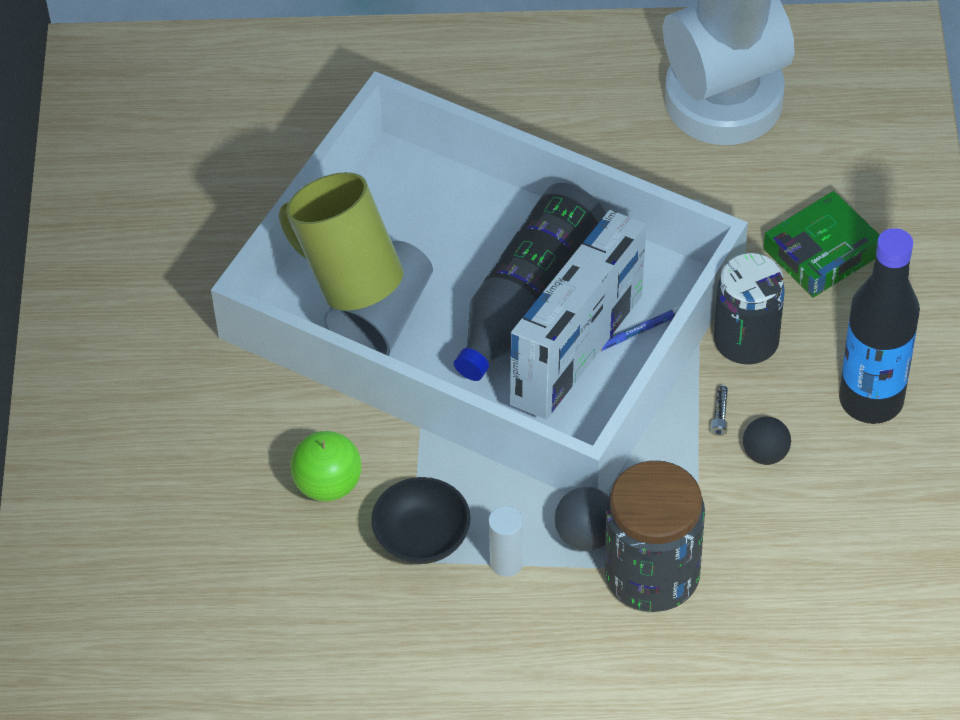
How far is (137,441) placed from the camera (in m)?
2.624

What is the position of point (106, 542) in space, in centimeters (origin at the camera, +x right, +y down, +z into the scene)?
(-33.3, 16.3, 256.2)

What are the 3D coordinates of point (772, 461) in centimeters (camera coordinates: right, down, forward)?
(26.2, 9.1, 257.2)

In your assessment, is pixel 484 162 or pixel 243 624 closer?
pixel 243 624

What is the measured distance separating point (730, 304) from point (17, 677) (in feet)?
2.346

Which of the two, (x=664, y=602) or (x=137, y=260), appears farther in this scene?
(x=137, y=260)

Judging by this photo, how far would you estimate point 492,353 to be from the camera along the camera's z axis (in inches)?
103.20

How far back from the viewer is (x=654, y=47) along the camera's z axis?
2889mm

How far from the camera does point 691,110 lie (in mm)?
2794

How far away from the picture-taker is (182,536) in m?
2.564

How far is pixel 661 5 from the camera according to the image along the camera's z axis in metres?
4.201

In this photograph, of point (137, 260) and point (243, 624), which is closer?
point (243, 624)

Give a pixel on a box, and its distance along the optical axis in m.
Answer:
[577, 314], 2.556 m

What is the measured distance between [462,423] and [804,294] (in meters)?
0.364

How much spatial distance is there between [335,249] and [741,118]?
1.514 ft

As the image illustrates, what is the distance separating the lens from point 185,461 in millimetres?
2610

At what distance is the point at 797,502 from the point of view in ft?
8.431

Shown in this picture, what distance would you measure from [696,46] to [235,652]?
0.727 meters
